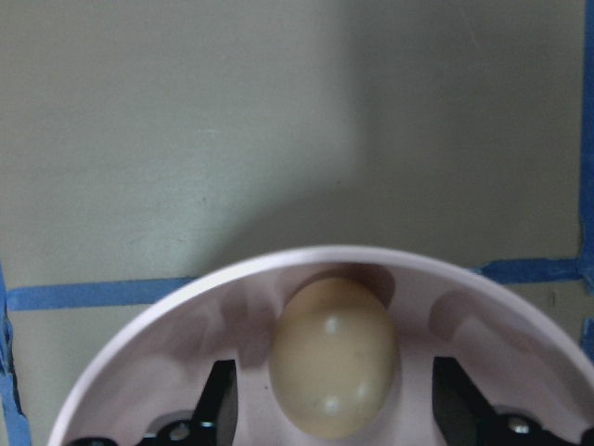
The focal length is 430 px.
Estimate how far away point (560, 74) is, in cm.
15.9
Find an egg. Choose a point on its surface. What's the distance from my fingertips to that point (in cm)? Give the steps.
Where the fingertips would meet: pixel (332, 379), depth ≈ 16.0 cm
Egg: pixel (332, 360), depth ≈ 13.6 cm
Ahead = object depth - fingertip depth = 13.6 - 16.0 = -2.4 cm
Right of the fingertips ≈ -0.2 cm
Down from the fingertips ≈ -1.5 cm
Total distance = √(ahead² + right² + down²) = √((-2.4)² + (-0.2)² + (-1.5)²) = 2.8 cm
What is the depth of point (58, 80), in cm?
16.0
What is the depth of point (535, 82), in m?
0.159
